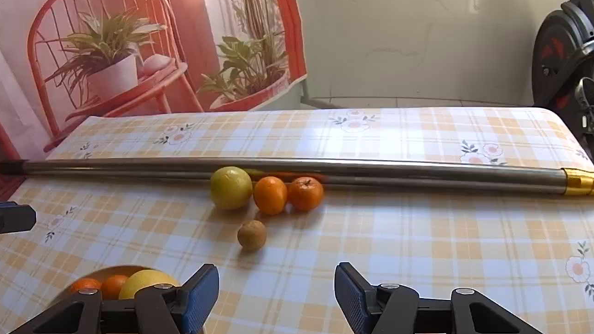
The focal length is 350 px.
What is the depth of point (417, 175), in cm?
33.2
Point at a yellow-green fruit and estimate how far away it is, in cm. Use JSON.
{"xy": [231, 186], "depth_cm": 35.5}
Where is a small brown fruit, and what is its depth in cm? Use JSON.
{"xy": [251, 234], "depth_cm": 31.8}
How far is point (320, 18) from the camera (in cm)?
126.6
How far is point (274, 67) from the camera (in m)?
1.167
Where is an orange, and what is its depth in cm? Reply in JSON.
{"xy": [269, 190], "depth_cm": 34.7}
